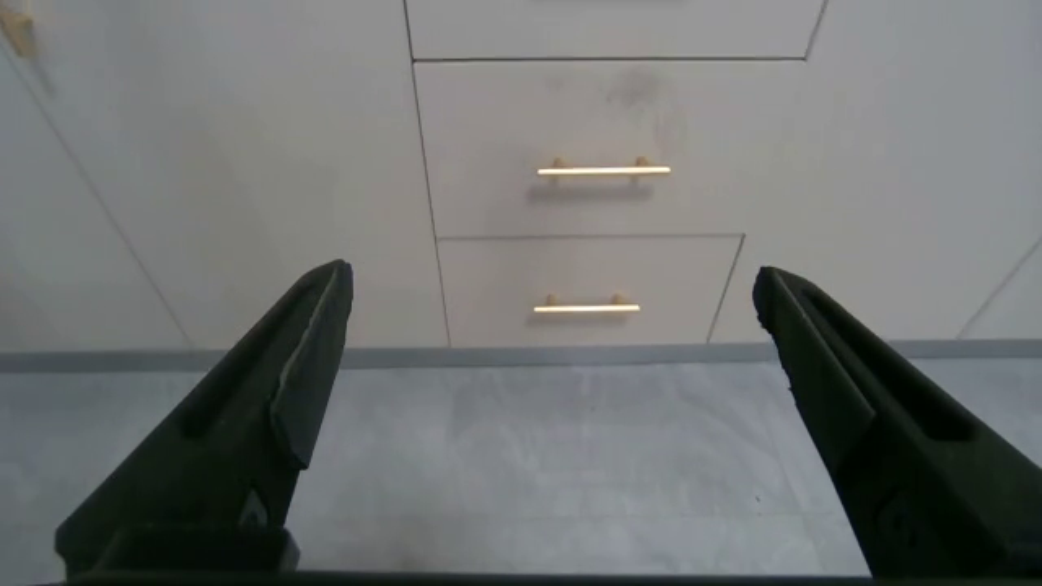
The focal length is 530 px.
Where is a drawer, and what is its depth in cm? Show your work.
Position in the image: (663, 274)
Edges: (445, 293), (724, 290)
Size in pixels = √((724 − 445)² + (293 − 290)²) = 279 px
Actual size ≈ 38.8 cm
Distance = focal length × actual size / size in pixels = 530 × 38.8 / 279 = 73.7 cm
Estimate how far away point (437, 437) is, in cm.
81.7
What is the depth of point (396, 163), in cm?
60.5
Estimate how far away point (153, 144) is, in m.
0.584
